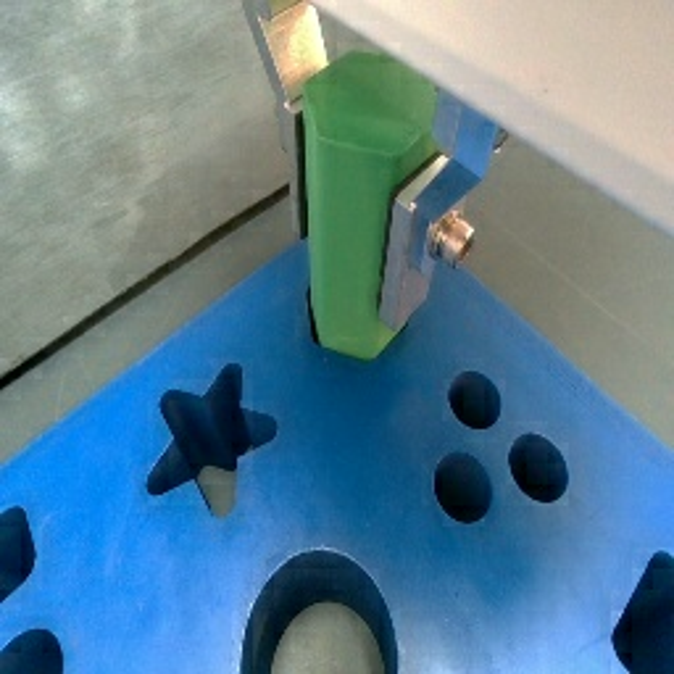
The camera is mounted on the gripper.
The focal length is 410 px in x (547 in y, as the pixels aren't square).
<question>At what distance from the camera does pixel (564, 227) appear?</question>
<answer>26.2 centimetres</answer>
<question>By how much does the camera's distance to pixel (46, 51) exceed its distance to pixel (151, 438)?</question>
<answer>7.0 centimetres</answer>
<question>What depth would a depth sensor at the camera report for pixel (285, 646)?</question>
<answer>14.8 centimetres</answer>
